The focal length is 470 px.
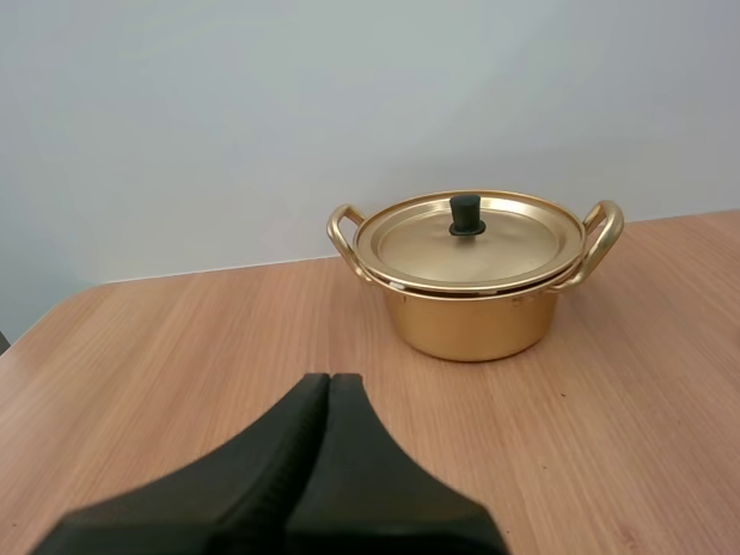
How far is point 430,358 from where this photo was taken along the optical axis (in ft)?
1.115

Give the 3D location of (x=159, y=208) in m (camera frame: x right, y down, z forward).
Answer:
(-0.213, -0.070, 0.475)

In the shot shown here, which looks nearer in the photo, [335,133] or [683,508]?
[683,508]

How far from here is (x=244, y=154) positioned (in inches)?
17.66

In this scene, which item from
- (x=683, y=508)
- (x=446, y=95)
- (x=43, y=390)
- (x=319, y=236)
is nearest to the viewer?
(x=683, y=508)

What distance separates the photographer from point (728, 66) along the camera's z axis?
16.17 inches

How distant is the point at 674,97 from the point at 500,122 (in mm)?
165

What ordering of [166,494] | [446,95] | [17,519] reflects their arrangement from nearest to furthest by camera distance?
[166,494], [17,519], [446,95]

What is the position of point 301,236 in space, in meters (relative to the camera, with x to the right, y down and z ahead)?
(-0.071, -0.043, 0.492)

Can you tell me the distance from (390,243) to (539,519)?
8.11 inches

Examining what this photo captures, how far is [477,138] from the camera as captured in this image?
0.442 m

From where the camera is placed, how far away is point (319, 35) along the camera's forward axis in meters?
0.396

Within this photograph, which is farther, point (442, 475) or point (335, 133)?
point (335, 133)

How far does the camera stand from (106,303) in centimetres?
47.7

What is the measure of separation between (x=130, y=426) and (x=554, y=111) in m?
0.438

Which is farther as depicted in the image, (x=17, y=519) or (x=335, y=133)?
(x=335, y=133)

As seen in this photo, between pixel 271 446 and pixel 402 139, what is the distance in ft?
1.311

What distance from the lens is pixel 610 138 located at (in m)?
0.442

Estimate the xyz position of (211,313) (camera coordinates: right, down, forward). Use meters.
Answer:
(-0.147, 0.034, 0.434)

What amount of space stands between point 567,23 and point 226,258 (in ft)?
1.304

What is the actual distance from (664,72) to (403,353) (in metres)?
0.351

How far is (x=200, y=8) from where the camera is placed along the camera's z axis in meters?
0.384

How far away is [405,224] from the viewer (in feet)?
1.237
